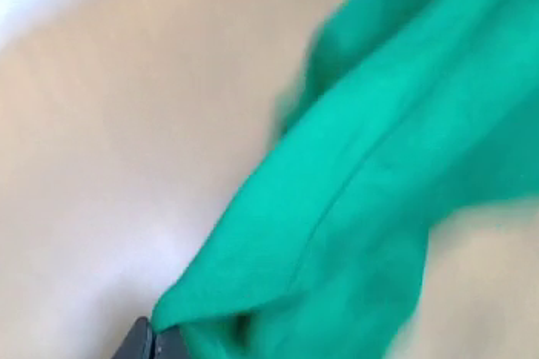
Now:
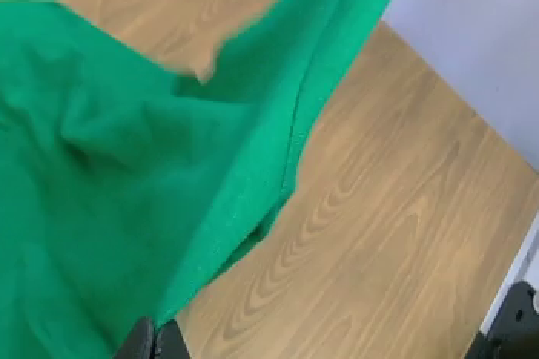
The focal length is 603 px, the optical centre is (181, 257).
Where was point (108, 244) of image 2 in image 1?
out of view
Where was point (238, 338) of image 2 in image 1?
out of view
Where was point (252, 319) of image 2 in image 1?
out of view
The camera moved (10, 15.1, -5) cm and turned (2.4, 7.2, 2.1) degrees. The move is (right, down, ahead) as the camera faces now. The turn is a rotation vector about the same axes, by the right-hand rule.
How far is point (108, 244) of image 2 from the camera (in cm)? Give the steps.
Same point in image 1: out of view, so can't triangulate
Estimated depth ≈ 44.3 cm
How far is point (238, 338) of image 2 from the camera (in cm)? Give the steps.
Same point in image 1: out of view, so can't triangulate
Estimated depth ≈ 48.3 cm
